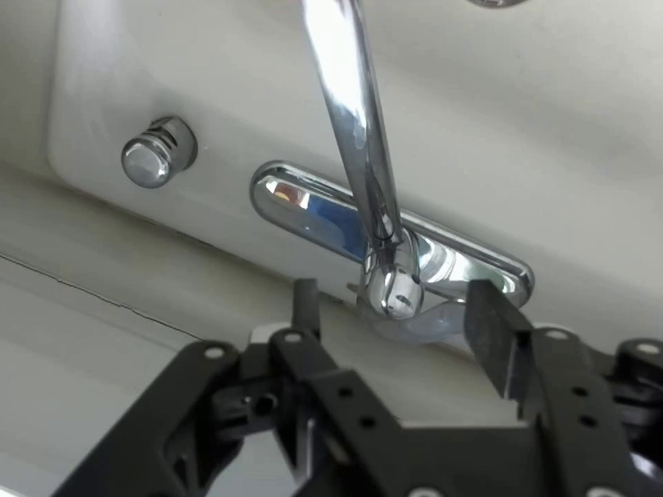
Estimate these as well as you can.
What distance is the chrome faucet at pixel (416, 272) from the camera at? The depth is 14.2 inches.
